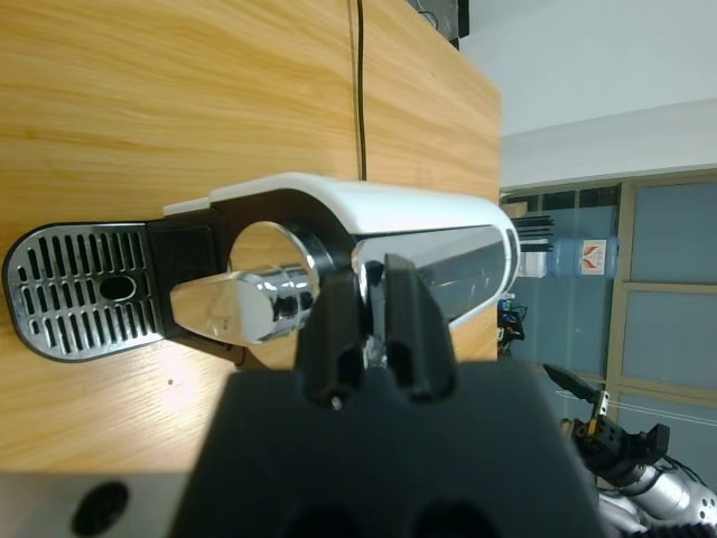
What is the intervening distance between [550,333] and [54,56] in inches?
108.57

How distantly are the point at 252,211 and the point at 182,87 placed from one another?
188 millimetres

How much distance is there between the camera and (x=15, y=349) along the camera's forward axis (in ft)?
0.642

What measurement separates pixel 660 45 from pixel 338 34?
1.279 m

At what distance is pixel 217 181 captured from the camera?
0.954 ft

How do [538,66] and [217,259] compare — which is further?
[538,66]

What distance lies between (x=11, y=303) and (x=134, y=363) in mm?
90

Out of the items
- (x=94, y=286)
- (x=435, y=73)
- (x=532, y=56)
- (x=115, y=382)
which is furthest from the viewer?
(x=532, y=56)

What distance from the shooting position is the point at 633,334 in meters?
2.177

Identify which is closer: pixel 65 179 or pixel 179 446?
pixel 65 179

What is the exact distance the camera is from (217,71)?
283mm

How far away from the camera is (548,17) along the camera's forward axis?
1174 millimetres

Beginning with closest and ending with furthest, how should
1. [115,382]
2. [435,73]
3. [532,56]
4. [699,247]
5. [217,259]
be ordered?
[217,259] → [115,382] → [435,73] → [532,56] → [699,247]

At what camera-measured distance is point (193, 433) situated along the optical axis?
0.952 ft

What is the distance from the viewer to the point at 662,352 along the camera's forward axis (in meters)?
2.118

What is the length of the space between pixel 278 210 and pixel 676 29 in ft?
5.099

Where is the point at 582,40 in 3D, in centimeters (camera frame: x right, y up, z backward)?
(76.0, 87.8, -114.6)

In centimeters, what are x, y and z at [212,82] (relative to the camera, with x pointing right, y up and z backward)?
(-13.0, 17.6, -27.9)

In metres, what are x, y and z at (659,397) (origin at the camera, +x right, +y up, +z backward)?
(1.951, -0.710, -2.178)

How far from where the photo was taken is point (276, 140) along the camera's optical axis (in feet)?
1.100

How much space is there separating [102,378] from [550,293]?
8.566ft

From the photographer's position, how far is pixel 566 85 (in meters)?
1.217
